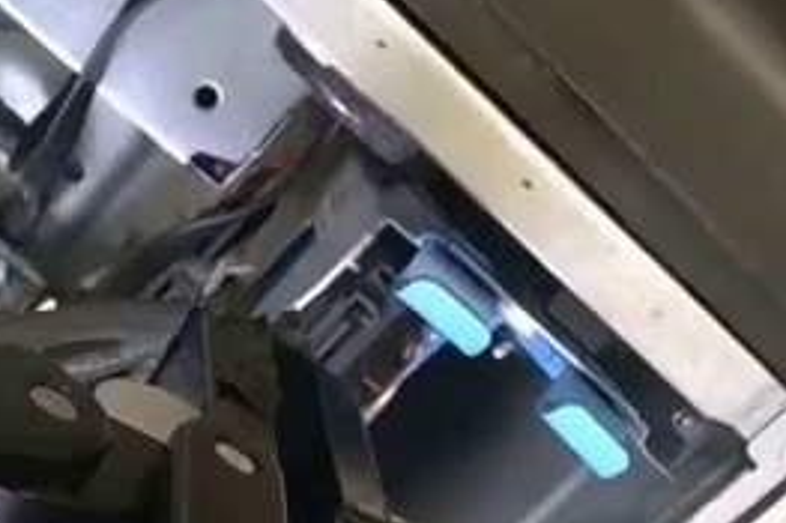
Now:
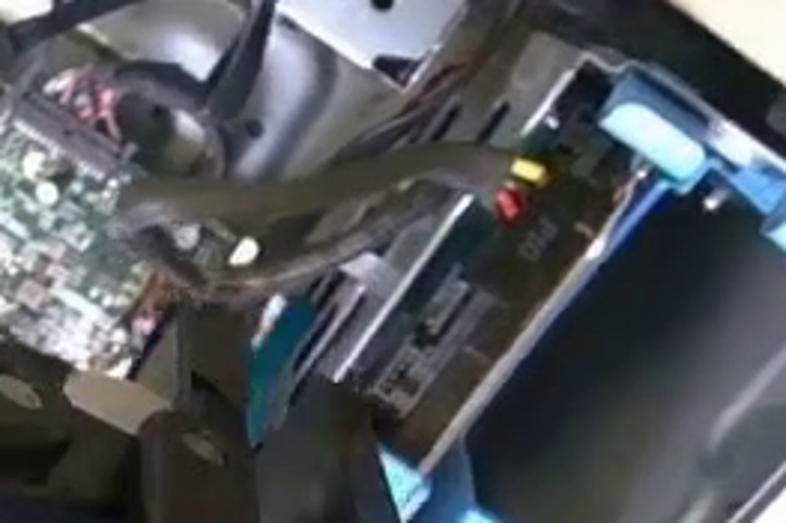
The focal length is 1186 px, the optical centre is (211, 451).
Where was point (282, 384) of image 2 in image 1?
hidden
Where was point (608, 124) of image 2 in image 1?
[404, 294]
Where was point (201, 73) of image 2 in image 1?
[25, 115]
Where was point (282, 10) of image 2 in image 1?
[102, 91]
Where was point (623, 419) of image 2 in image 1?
out of view
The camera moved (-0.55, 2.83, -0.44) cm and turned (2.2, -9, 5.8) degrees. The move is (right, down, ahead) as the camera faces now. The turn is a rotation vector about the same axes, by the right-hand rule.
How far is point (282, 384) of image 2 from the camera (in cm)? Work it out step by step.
In image 1: hidden, so can't triangulate
Depth ≈ 25.6 cm
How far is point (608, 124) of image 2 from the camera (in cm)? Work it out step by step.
In image 1: (404, 294)
Lens distortion: small
With the camera's turn undone = (404, 294) rotated by (-2.2, 9, -5.8) degrees = (585, 306)
Parallax in y = 306 - 124 = 182 px
Pixels from centre = 306 - 451 = -145 px
Depth = (focal length * move down - pixels from centre * move ahead) / parallax = (1186 * 2.83 - (-145) * (-0.44)) / 182 = (3356.38 - 63.8) / 182 = 3292.58 / 182 = 18.1 cm
